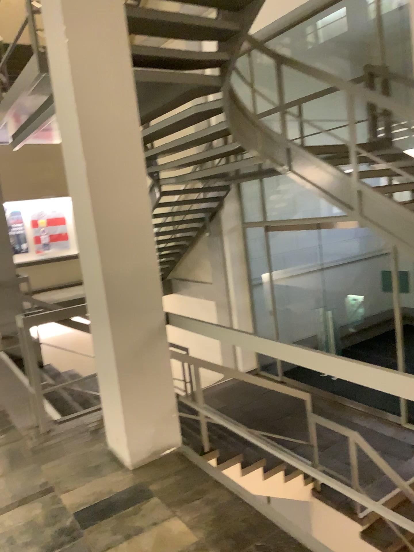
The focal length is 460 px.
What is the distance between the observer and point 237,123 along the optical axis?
4.79m

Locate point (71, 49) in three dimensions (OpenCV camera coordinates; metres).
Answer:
(-0.73, -1.20, 2.52)

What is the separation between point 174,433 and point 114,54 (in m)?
2.37

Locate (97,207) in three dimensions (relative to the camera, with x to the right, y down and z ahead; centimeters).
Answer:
(-62, -36, 265)

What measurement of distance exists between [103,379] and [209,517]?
3.34ft

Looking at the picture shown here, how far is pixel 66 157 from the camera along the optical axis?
2650 mm

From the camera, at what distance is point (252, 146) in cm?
485

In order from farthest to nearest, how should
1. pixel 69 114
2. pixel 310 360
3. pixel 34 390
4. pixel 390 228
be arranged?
pixel 390 228
pixel 34 390
pixel 69 114
pixel 310 360

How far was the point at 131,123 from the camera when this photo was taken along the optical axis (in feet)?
9.09

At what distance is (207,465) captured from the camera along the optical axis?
2.76 m

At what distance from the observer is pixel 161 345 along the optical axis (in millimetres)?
2961

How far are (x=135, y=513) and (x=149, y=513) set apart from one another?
0.07 m

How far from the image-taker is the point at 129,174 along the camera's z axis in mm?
2754

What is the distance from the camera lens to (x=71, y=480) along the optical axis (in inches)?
108

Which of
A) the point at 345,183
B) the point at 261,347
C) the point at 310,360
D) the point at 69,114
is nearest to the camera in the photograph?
the point at 310,360

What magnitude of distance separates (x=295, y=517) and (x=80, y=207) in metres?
1.97

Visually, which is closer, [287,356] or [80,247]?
[287,356]

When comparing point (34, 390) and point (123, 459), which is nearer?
point (123, 459)

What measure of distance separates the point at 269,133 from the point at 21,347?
3204 millimetres

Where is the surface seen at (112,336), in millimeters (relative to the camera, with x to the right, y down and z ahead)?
(-555, 393, 2738)

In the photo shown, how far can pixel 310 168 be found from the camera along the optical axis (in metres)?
4.47

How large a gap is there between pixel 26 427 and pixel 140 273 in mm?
1747

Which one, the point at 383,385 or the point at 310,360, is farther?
the point at 310,360
